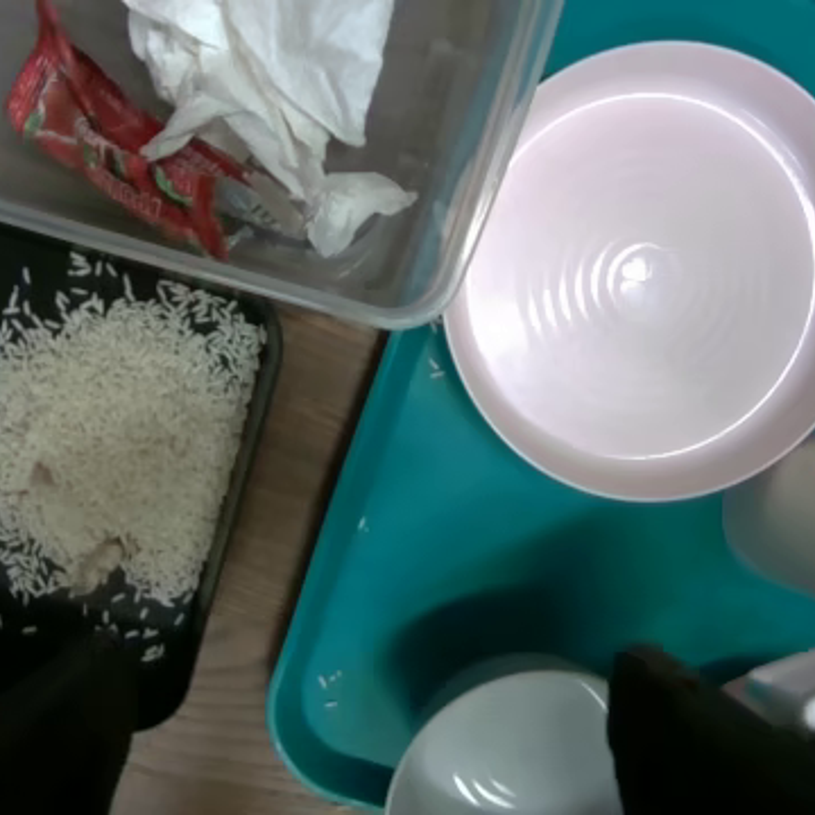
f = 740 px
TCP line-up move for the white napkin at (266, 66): Left: 4 cm and up: 7 cm
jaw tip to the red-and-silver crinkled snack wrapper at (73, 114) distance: 23 cm
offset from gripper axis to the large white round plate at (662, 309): Right: 12 cm and down: 3 cm
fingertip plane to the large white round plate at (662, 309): 24 cm
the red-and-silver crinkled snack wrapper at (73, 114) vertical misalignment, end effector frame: Up: 5 cm
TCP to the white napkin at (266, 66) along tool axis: 21 cm
